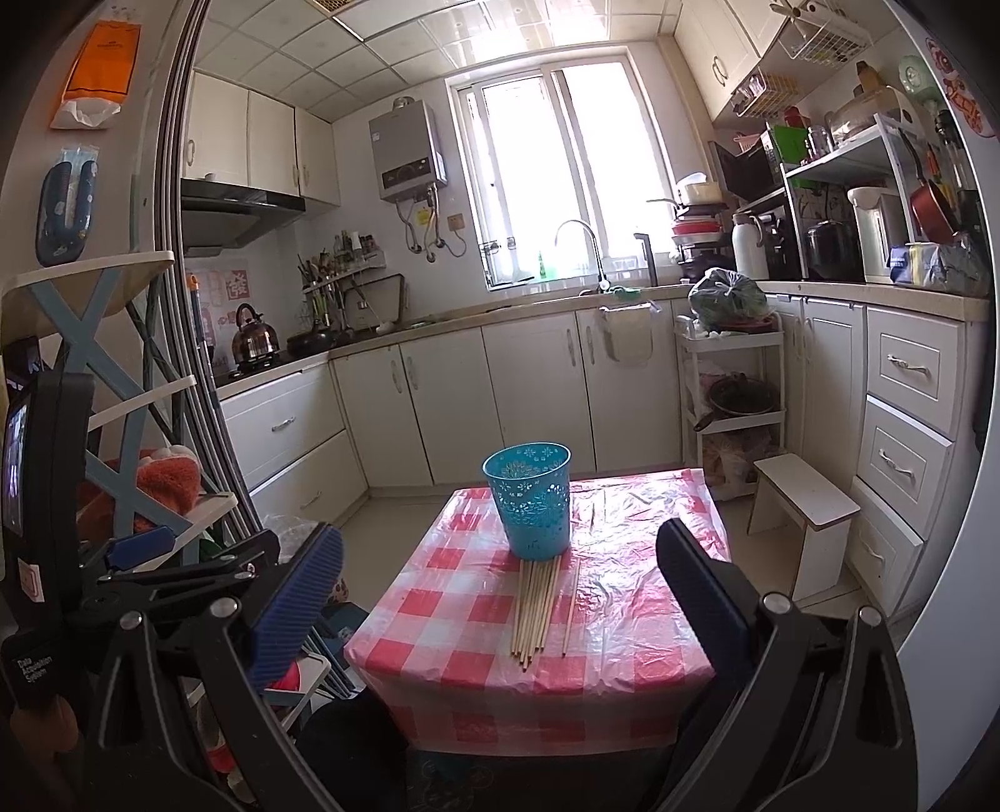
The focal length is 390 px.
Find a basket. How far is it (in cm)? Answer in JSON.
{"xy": [536, 531], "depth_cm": 56.0}
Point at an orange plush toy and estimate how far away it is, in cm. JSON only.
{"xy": [172, 469], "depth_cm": 32.7}
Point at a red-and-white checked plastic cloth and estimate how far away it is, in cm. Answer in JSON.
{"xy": [432, 649], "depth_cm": 42.5}
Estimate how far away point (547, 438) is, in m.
1.578
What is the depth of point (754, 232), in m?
1.129
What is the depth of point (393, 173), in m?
1.676
